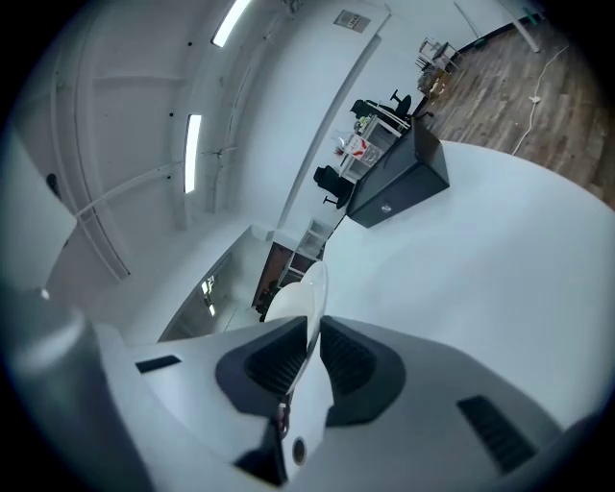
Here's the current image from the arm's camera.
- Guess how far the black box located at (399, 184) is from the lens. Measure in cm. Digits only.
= 21.0
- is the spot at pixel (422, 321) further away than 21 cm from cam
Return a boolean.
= false
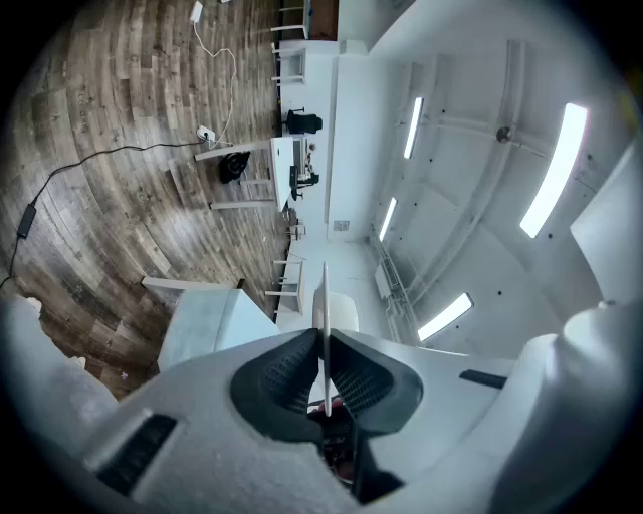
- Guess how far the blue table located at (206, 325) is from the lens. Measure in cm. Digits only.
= 43.1
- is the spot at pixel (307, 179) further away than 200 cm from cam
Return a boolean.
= true
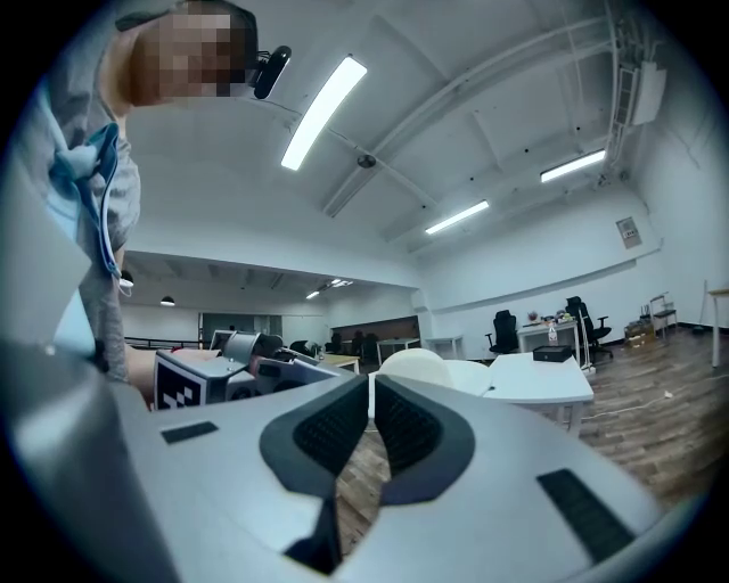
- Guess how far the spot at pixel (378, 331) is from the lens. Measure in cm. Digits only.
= 580.0
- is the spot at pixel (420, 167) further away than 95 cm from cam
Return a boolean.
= true
